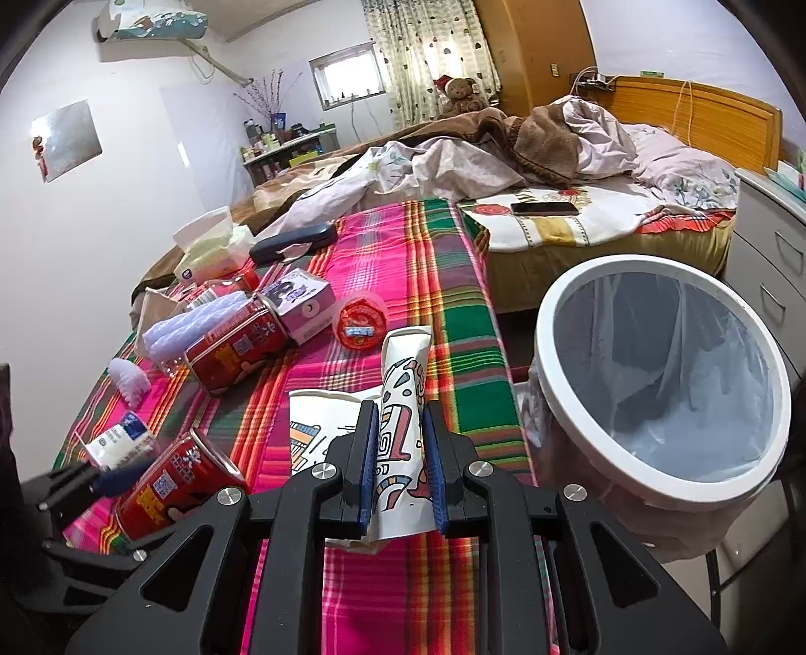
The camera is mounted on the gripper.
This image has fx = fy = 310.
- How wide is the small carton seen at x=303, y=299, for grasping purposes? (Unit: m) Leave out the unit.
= 0.05
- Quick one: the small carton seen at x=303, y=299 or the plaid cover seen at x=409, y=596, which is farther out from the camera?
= small carton
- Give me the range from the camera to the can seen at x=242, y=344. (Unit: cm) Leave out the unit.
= 22
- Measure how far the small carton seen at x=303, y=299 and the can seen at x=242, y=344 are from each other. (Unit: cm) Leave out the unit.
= 6
